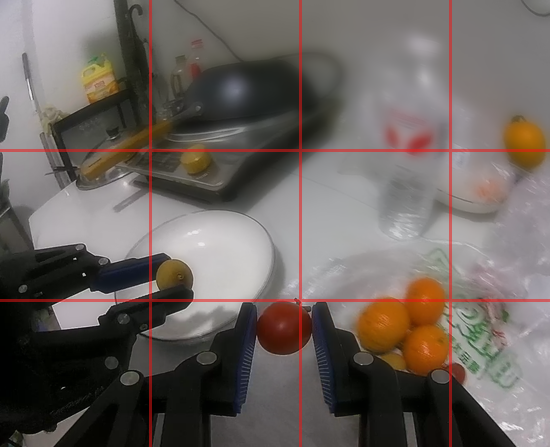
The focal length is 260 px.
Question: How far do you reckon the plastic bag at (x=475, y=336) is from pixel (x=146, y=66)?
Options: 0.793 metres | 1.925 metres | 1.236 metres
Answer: 1.236 metres

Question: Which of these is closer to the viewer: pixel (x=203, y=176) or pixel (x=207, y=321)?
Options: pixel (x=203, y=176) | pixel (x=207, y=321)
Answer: pixel (x=207, y=321)

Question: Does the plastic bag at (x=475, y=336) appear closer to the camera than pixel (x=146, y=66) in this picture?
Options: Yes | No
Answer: Yes

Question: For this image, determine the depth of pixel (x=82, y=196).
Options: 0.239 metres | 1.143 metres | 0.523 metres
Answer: 0.523 metres

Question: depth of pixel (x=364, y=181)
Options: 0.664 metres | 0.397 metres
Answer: 0.397 metres

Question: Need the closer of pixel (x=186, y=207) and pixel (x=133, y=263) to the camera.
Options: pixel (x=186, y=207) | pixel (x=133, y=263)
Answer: pixel (x=133, y=263)

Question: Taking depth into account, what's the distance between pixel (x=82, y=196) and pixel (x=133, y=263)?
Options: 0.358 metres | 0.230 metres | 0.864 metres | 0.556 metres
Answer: 0.556 metres

